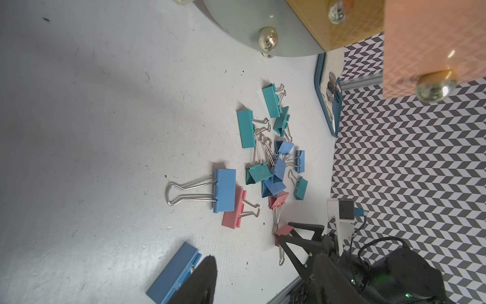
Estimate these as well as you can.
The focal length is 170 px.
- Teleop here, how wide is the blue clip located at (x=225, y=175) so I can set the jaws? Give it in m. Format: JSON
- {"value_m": 0.028}
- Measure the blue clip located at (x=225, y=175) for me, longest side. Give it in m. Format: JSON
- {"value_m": 0.050}
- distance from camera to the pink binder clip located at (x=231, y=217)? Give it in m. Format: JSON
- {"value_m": 0.231}
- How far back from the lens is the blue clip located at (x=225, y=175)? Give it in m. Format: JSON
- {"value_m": 0.214}
